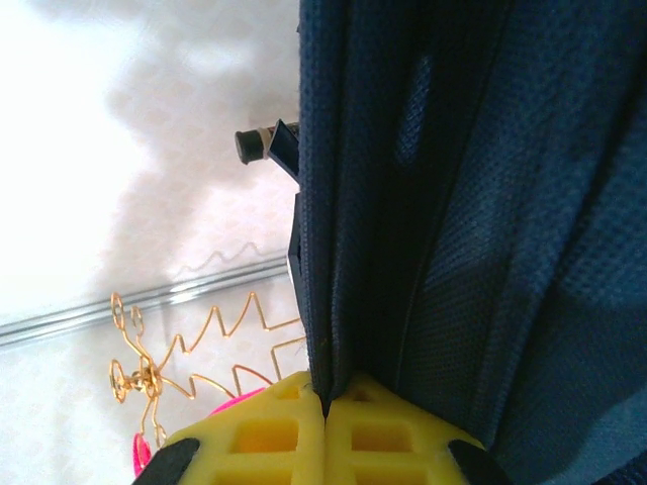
<question>Please tell me the depth of pixel (54, 345) as seen from the camera. Give it in inches.</question>
<answer>29.5</answer>
<question>am i right that pixel (235, 194) is further from camera than pixel (251, 288)
Answer yes or no.</question>
<answer>No.</answer>
<question>Judging by depth only, is pixel (367, 384) nearer to the viewer than pixel (221, 223)? Answer yes or no.</question>
<answer>Yes.</answer>
